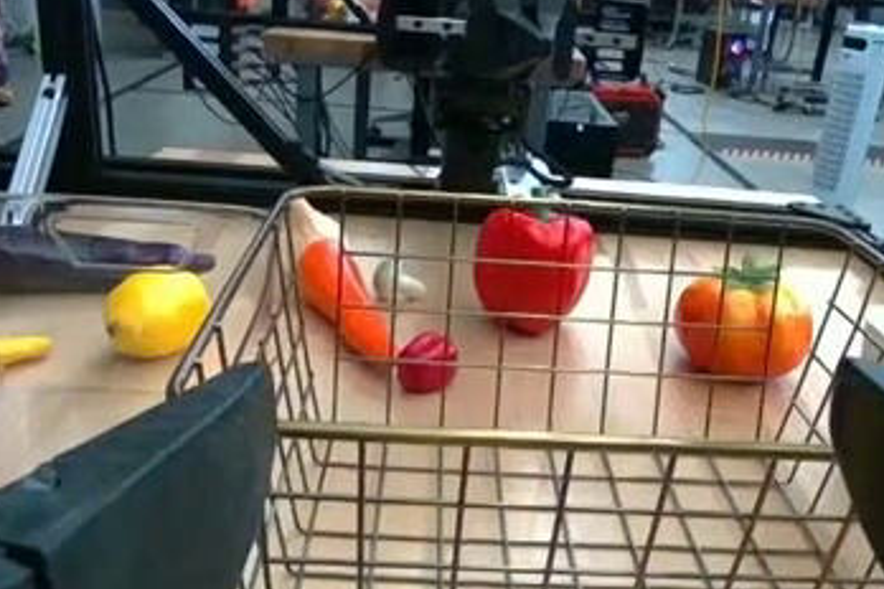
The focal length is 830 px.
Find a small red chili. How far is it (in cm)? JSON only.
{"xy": [425, 371], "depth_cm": 47.0}
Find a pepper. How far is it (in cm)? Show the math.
Pixel: (532, 290)
Edges: (476, 267), (587, 278)
Apparent size = √((587 − 476)² + (278 − 267)²) = 112 px
Actual size ≈ 7.3 cm
Distance from the camera = focal length × actual size / apparent size = 830 × 7.3 / 112 = 54.1 cm
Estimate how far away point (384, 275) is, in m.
0.59
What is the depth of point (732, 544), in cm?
37.4
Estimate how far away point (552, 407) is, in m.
0.47
